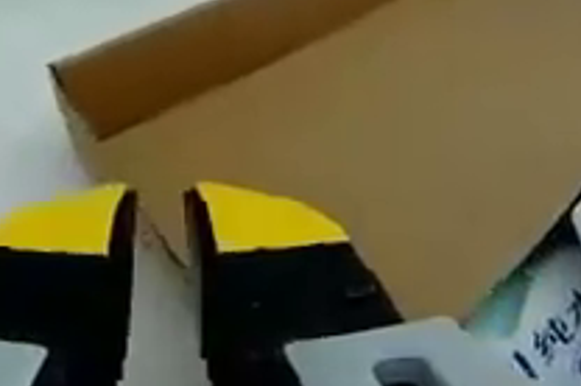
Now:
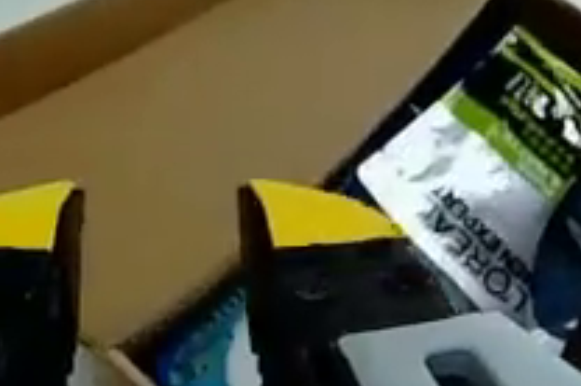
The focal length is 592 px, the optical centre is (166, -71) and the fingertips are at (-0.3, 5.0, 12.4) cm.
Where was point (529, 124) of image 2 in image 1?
out of view
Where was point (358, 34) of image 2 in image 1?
[553, 50]
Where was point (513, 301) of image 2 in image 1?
out of view
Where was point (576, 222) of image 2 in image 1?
out of view
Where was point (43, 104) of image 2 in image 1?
[212, 99]
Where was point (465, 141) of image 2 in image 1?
out of view
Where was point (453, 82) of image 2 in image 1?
out of view
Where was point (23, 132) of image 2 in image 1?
[189, 129]
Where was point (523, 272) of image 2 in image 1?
out of view
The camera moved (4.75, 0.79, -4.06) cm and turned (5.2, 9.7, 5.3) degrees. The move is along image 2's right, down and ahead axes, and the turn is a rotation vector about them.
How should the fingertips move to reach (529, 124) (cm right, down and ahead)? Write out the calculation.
In image 1: out of view, so can't triangulate
Estimated depth ≈ 22.8 cm
Right of the camera ≈ 17.0 cm
Down from the camera ≈ 9.1 cm
Offset = (right, down, depth) − fingertips = (17.0, 9.1, 22.8) − (-0.3, 5.0, 12.4) = (17.3, 4.1, 10.4) cm
Between the fingers? no
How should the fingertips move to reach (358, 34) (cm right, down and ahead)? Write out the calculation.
In image 1: (553, 50)
Lens distortion: too large to triangulate
Estimated depth ≈ 27.7 cm
Right of the camera ≈ 9.4 cm
Down from the camera ≈ 5.2 cm
Offset = (right, down, depth) − fingertips = (9.4, 5.2, 27.7) − (-0.3, 5.0, 12.4) = (9.7, 0.2, 15.3) cm
Between the fingers? no
